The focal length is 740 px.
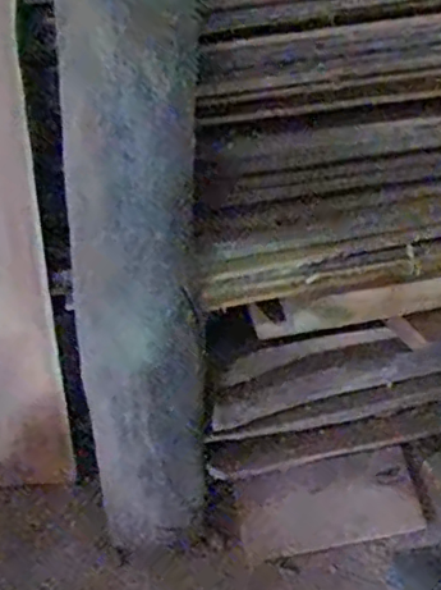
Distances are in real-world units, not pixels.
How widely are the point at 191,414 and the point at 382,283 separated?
0.43 metres

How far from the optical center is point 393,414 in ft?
4.55

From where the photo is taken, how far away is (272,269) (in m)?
1.33

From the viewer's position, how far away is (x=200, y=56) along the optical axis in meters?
1.22

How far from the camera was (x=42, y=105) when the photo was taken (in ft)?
3.85

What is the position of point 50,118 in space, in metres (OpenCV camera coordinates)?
(-0.260, -0.270, 1.182)

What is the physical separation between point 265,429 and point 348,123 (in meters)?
0.58

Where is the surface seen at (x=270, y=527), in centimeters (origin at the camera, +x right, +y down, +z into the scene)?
(9.5, 44.0, 135.6)

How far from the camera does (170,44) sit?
117.4 cm

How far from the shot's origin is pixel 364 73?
1316mm

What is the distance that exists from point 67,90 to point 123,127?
104 millimetres

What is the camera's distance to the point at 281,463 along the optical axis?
136.0 centimetres

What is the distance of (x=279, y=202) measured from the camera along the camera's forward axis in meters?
1.33

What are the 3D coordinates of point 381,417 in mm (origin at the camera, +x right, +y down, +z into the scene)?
(311, 237, 1386)

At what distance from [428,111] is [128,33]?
558mm

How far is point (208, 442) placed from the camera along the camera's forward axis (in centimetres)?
135.5

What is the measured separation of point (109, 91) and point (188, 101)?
0.14 meters

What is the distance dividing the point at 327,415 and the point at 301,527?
0.712ft
